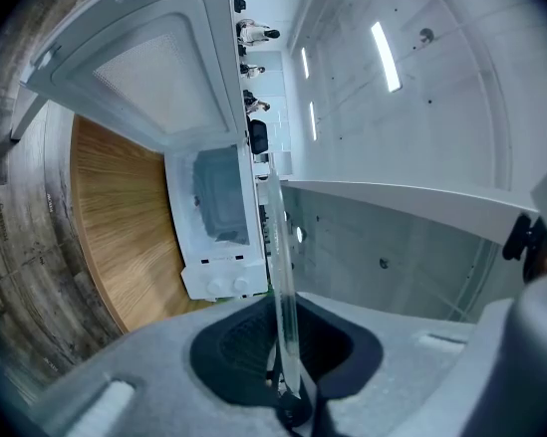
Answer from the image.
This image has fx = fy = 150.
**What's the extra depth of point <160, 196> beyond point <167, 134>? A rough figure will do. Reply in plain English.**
8 cm more distance.

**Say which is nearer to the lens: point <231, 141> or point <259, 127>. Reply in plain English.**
Point <231, 141> is nearer.

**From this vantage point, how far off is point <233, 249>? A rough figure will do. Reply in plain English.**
Maybe 41 cm.

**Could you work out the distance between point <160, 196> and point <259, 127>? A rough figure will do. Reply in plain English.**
About 138 cm, straight-line.

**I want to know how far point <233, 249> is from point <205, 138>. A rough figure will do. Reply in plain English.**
About 30 cm, straight-line.

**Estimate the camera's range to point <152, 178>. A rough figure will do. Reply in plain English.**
The depth is 33 cm.

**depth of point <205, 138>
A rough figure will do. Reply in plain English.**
Roughly 33 cm from the viewpoint.

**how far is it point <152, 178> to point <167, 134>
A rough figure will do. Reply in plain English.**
About 12 cm.

